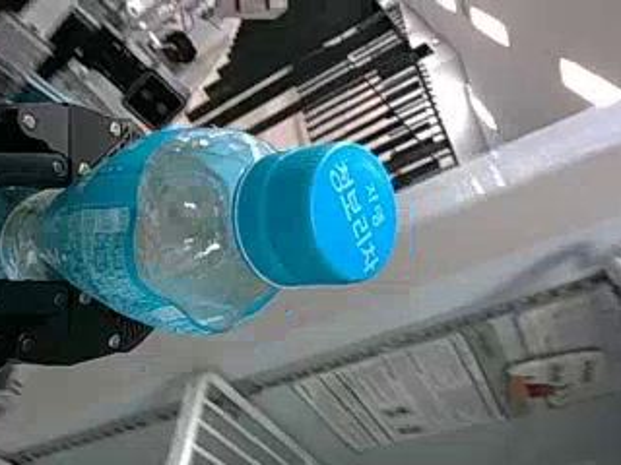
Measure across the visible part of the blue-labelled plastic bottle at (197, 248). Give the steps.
Real size ≈ 5.6 cm
Endpoints: (197, 128), (197, 332)
Apparent size = 332 - 128 = 204 px
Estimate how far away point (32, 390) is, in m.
0.359
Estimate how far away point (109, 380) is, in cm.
34.6
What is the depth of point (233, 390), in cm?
32.8
